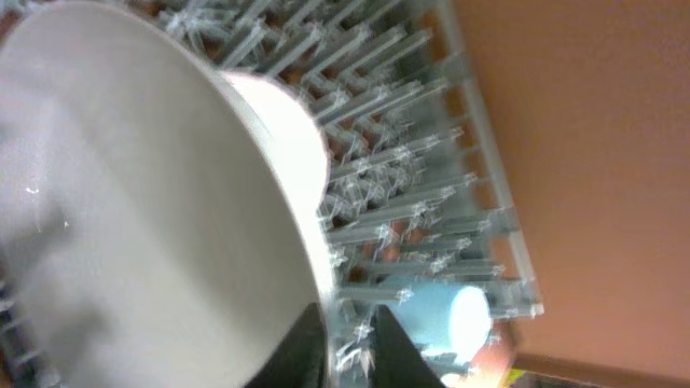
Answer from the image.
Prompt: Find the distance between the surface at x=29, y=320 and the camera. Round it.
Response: ~7in

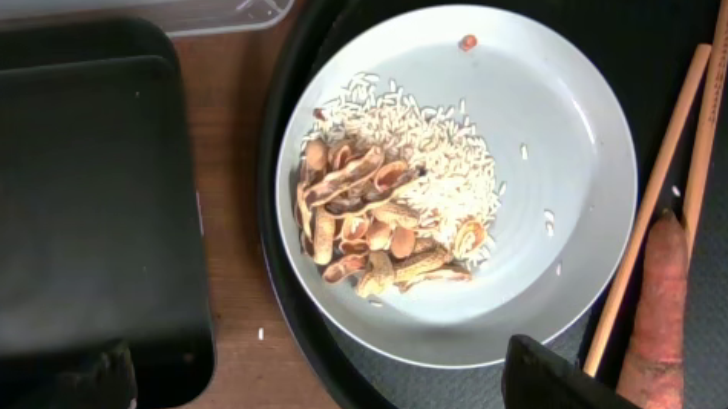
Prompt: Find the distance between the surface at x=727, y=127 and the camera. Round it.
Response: ~12in

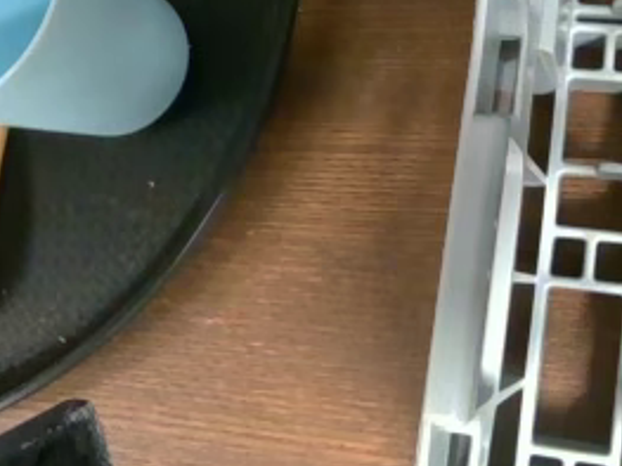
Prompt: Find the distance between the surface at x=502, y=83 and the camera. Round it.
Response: ~7in

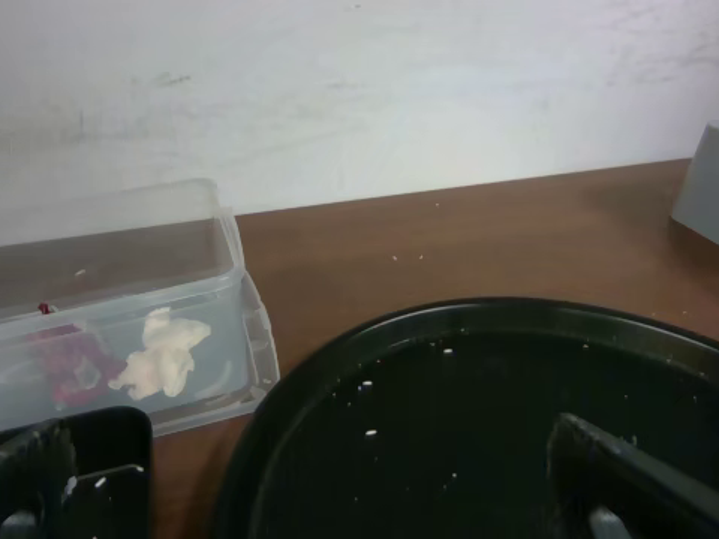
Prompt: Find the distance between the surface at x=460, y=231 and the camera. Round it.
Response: ~22in

